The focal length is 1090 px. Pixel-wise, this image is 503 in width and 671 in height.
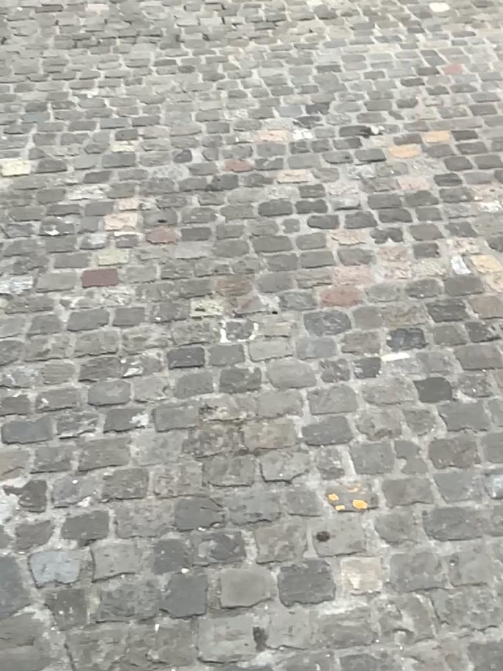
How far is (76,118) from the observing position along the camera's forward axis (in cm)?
389

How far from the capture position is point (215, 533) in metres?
2.11

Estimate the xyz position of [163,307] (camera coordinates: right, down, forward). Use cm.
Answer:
(-22, -7, 279)

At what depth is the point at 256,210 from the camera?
321 centimetres

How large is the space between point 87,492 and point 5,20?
322 centimetres

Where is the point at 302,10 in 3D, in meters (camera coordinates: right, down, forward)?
(0.23, -1.46, 4.80)

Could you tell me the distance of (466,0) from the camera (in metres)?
4.81

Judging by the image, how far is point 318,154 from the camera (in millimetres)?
3523

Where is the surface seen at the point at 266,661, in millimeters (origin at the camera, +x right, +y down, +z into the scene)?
(26, 532, 1857)

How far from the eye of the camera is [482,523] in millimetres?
2083

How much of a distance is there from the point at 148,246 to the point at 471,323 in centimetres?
96

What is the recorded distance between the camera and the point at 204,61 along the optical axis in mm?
4305

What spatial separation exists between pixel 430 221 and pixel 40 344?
3.78 feet

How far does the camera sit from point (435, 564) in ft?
6.58

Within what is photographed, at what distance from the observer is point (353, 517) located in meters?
2.12
